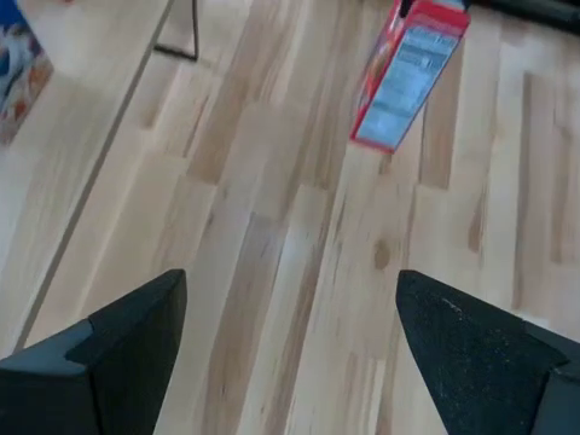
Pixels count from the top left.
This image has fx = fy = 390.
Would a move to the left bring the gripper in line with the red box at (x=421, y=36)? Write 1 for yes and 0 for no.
0
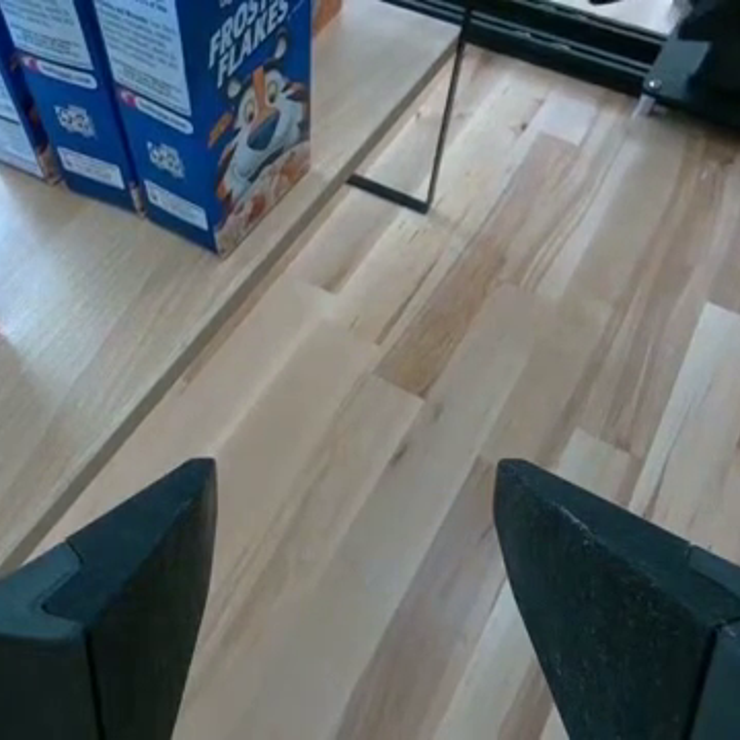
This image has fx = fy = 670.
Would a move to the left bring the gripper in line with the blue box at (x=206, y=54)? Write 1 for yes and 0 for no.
1
